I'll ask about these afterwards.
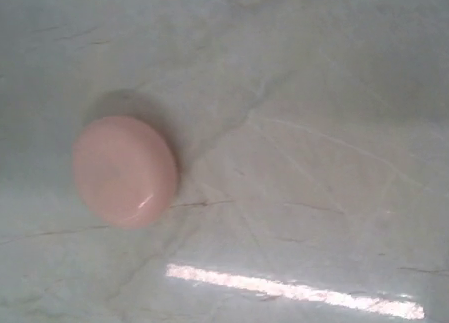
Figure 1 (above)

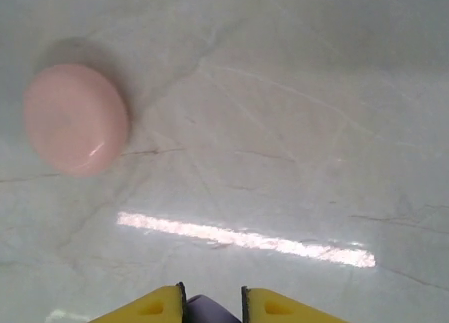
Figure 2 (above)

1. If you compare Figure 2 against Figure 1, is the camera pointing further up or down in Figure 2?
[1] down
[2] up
[1]
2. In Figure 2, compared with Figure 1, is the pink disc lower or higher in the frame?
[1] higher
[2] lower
[1]
